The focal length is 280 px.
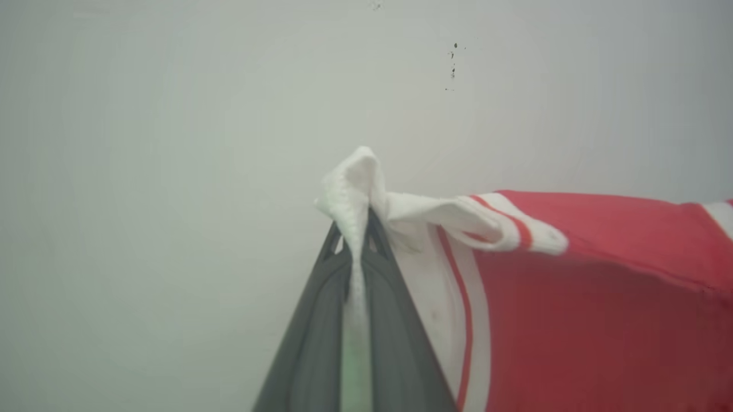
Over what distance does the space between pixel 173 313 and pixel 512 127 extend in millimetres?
489

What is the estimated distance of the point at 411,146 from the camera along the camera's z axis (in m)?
0.350

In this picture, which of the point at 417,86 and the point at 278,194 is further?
the point at 417,86

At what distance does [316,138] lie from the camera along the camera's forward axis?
35.2cm

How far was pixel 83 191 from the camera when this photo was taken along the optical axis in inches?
12.24

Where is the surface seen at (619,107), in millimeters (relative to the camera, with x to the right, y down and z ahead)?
(351, -122, 369)

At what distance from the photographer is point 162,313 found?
342 millimetres

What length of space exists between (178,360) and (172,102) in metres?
0.332

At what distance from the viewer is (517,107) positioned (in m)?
0.372

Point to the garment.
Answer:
(601,298)

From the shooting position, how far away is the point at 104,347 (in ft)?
1.147

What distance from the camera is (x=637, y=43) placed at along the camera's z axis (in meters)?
0.375

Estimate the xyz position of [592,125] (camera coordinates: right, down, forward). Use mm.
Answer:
(298, -92, 353)

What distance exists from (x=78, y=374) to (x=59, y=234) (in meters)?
0.206

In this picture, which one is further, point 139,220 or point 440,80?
point 440,80

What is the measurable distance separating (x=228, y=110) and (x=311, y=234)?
0.615ft

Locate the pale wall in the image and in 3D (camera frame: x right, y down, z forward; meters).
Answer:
(172, 142), at (-0.235, -0.065, 0.336)

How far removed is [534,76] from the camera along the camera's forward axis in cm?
38.1

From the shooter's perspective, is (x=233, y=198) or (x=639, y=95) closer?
(x=233, y=198)
